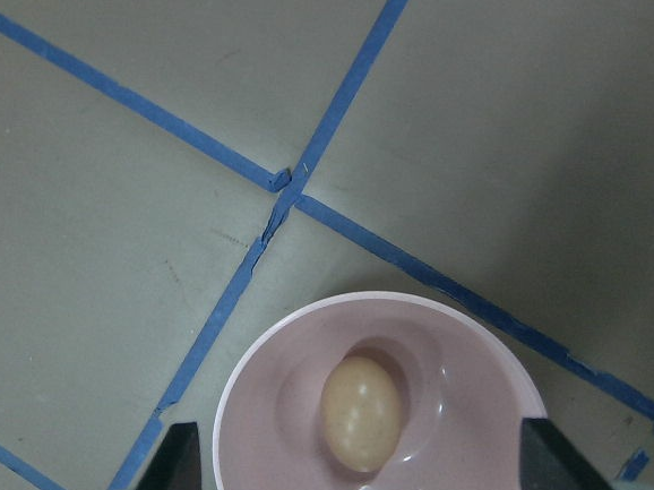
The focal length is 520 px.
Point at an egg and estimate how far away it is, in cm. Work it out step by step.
Location: (361, 407)
Endpoints: (360, 357), (360, 471)
Size in pixels = 471 - 357 = 114 px
True size ≈ 5.6 cm
Depth = focal length · true size / size in pixels = 520 · 5.6 / 114 = 25.5 cm
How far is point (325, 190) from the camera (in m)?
0.280
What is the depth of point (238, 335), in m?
0.293
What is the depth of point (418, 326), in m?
0.265
